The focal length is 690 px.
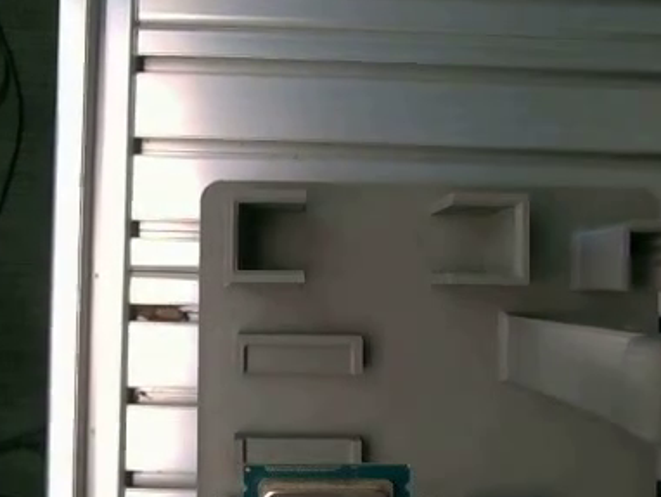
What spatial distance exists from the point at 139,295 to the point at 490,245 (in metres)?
0.167

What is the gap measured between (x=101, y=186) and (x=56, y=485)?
0.145 meters

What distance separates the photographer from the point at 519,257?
292 millimetres

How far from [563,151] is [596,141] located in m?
0.017

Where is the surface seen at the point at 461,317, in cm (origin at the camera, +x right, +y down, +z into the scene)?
(6.1, 3.3, 32.7)

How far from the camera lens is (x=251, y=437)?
0.310 m

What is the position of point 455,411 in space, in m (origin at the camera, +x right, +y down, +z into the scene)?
(0.059, 0.077, 0.326)

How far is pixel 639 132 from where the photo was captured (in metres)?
0.346

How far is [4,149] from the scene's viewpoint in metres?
1.141

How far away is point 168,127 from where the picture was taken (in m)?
0.327

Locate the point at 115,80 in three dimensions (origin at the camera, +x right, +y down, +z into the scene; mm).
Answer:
(-104, -81, 325)

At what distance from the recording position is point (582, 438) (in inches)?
13.06

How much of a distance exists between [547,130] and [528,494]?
17.5 cm

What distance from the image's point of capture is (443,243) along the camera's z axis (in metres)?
0.328

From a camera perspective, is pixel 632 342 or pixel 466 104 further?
pixel 466 104

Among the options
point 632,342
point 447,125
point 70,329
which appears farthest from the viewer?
point 447,125

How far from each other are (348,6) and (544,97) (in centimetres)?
10.5

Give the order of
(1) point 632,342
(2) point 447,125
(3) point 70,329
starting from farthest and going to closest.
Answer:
1. (2) point 447,125
2. (3) point 70,329
3. (1) point 632,342

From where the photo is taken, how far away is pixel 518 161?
1.120ft

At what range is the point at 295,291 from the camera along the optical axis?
0.321 meters

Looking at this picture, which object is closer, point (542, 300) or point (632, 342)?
point (632, 342)

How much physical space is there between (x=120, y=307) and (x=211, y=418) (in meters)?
0.069

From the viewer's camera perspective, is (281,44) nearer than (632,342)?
No
